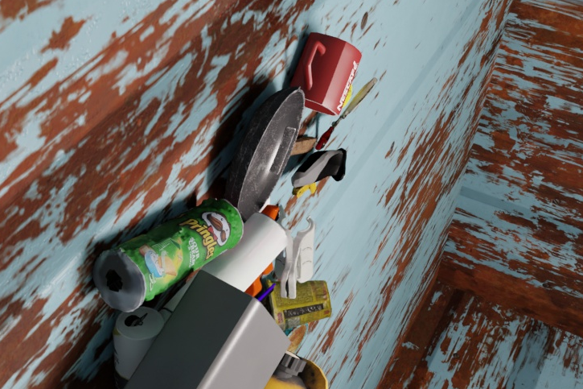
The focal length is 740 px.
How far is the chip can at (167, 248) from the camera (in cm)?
87.3
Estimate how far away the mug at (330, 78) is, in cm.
108.3
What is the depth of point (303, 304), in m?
1.272
